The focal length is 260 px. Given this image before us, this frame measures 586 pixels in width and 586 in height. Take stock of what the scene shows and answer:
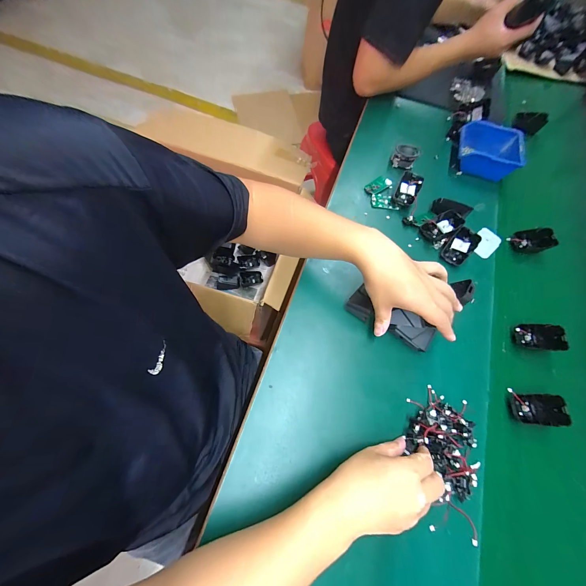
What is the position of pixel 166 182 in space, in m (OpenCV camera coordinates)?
(-0.122, -0.106, 0.254)

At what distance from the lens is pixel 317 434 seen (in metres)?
0.37

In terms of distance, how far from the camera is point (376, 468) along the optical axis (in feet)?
1.00

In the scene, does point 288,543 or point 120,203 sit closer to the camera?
point 120,203

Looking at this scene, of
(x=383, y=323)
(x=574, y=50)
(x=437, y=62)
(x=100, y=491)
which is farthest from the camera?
(x=574, y=50)

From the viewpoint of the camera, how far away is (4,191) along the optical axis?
154mm

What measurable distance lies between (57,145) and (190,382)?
27.9cm

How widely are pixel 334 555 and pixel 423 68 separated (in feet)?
2.80

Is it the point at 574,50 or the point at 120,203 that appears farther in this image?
the point at 574,50

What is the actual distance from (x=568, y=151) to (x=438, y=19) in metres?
0.96

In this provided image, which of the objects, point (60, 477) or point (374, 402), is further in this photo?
point (374, 402)

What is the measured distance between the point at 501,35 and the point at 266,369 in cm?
76.8

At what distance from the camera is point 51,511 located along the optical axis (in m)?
0.20

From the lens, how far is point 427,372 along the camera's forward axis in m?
0.42

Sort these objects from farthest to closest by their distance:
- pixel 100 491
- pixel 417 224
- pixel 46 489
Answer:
pixel 417 224
pixel 100 491
pixel 46 489

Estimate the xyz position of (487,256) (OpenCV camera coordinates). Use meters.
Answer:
(0.375, -0.071, 0.508)

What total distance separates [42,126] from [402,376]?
480 millimetres

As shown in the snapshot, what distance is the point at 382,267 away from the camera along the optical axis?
0.35 metres

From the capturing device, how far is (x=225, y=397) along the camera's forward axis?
0.42m

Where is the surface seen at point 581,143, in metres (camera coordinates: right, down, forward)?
(1.194, -0.618, 1.090)

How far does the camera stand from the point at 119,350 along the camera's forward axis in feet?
0.76

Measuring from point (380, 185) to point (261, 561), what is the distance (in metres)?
0.60

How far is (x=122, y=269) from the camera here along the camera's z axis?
0.23m
